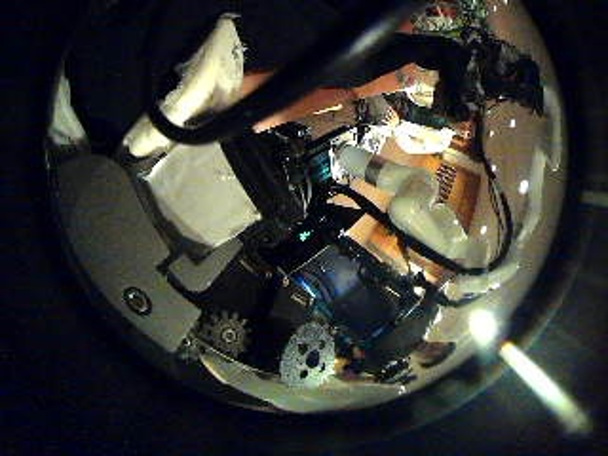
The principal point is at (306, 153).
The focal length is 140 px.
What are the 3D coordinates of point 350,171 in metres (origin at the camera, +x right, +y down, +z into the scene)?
(0.141, 0.058, 0.444)

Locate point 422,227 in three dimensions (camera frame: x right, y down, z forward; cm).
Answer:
(23.9, 15.0, 22.0)

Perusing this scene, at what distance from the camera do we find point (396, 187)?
0.324m

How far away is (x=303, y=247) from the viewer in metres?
0.366

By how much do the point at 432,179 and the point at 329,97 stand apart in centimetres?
32.4

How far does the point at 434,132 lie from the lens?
809mm

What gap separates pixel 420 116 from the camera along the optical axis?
0.888 meters

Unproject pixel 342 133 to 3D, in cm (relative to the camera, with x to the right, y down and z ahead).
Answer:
(12.1, -6.6, 46.5)

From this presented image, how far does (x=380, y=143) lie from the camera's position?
171.3cm

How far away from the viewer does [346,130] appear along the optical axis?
478 millimetres

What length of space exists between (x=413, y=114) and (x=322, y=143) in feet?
3.115

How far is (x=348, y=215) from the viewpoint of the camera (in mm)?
427

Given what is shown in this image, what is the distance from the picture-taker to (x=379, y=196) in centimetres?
300.2

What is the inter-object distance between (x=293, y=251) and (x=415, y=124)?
3.568 feet

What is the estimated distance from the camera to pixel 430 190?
25.0cm
